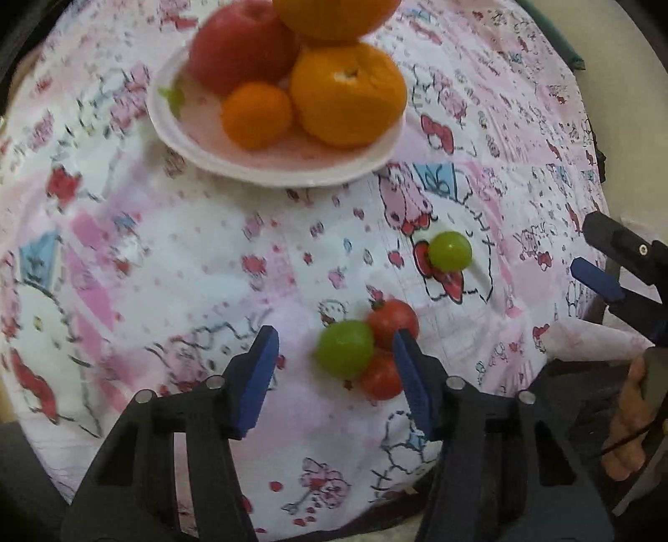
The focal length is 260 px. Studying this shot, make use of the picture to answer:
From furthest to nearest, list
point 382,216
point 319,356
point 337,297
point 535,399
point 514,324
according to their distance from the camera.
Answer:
point 514,324 > point 382,216 > point 337,297 > point 319,356 > point 535,399

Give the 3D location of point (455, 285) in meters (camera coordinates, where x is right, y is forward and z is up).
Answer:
(0.098, 0.194, -0.015)

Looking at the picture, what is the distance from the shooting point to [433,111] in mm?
220

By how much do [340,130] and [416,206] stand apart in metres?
0.087

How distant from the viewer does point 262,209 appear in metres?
0.151

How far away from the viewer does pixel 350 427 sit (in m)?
0.141

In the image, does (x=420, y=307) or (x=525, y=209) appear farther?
(x=525, y=209)

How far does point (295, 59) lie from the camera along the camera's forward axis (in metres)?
0.130

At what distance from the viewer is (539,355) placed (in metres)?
0.207

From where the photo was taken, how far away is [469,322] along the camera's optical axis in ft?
0.624

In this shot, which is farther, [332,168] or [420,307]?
[420,307]

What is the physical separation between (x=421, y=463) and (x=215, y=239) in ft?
0.694

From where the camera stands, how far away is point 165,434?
52 mm

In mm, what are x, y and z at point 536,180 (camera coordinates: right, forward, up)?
(280, 262, 121)

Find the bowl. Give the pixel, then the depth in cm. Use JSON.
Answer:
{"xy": [175, 124], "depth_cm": 11.9}

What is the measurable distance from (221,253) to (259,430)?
0.106 metres

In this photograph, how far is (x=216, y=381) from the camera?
0.071 m

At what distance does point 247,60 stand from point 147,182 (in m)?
0.099
